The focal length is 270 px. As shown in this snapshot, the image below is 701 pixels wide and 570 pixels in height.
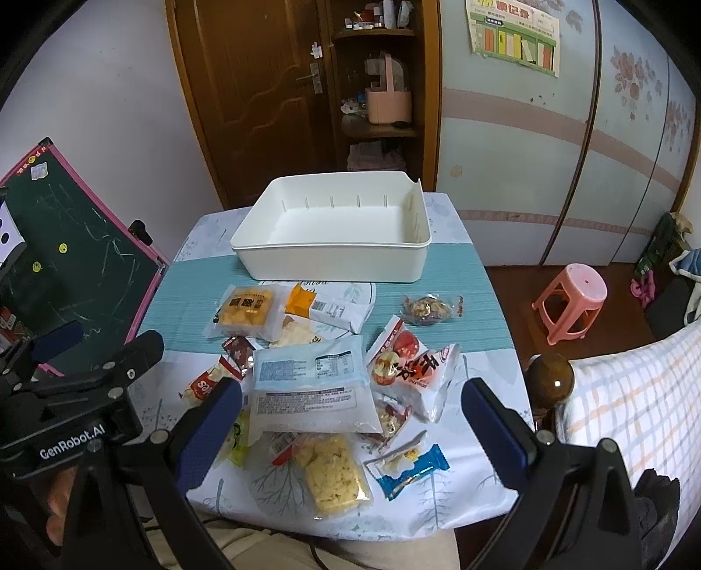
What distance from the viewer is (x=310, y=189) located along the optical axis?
21.05 inches

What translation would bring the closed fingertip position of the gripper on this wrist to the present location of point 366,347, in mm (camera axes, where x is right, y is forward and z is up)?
(19, 218, -23)

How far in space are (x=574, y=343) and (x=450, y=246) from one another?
106.9 centimetres

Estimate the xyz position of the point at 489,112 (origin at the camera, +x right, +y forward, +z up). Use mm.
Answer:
(492, 682, 676)

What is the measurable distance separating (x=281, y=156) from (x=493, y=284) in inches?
55.35

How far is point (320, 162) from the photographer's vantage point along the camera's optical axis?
1.450 metres

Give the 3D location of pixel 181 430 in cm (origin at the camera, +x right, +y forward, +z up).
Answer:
(-5.6, 6.8, -4.3)

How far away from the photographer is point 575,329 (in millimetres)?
925

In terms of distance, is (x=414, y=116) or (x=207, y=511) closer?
(x=207, y=511)

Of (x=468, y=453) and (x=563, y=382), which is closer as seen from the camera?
(x=468, y=453)

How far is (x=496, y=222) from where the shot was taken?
1.072 meters

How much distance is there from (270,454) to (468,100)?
107.4 centimetres

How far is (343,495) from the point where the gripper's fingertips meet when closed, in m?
0.174

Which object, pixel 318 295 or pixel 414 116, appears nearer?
pixel 318 295

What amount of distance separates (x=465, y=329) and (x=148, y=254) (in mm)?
891

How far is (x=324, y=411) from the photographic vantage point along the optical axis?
0.246 meters

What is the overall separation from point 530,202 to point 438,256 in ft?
3.033

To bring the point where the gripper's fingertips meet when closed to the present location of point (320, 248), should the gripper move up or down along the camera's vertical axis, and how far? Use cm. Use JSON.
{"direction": "up", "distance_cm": 11.0}

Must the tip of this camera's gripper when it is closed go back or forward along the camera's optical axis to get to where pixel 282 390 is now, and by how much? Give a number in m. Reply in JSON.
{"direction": "forward", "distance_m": 0.136}

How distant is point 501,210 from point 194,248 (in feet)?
3.871

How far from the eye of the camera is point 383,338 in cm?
31.9

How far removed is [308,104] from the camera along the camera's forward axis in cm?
116.3

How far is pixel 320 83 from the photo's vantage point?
1.061m

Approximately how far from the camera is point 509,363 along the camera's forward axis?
0.307 metres

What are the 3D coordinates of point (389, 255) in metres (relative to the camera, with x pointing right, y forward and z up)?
(0.052, 0.361, 0.063)

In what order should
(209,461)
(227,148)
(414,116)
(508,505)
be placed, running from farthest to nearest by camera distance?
(227,148) > (414,116) > (508,505) > (209,461)

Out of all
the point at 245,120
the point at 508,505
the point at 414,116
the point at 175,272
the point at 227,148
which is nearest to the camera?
the point at 508,505
